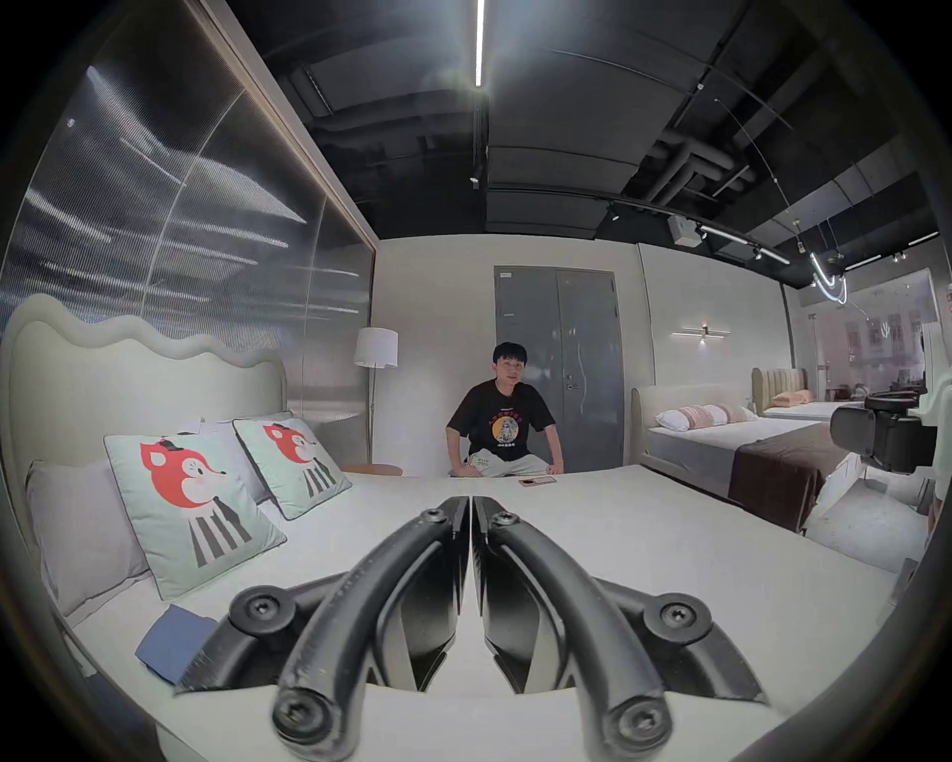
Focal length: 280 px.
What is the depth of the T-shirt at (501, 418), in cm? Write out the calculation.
True span ≈ 55.8 cm
Endpoints: (471, 454), (529, 385)
Span in the image = √((529 - 471)² + (454 - 385)²) = 90 px
Depth = focal length · true span / span in the image = 280 · 55.8 / 90 = 173.6 cm
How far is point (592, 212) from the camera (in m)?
2.482
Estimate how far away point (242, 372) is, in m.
1.031
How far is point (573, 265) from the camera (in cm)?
298.7
